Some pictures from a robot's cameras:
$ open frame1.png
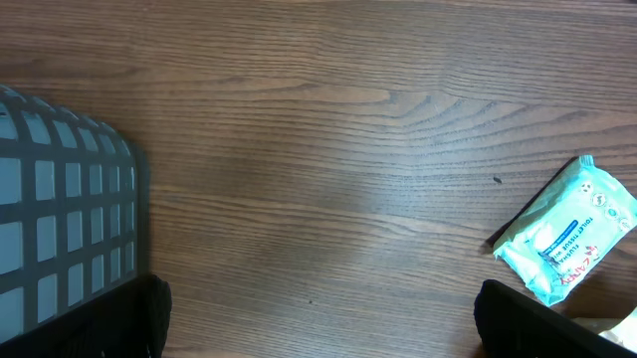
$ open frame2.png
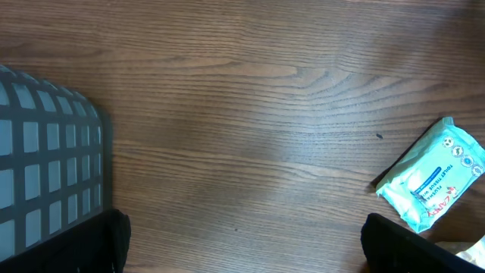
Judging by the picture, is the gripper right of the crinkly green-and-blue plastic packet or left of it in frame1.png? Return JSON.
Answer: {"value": "left"}
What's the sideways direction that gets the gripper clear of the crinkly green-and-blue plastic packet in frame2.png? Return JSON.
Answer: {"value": "left"}
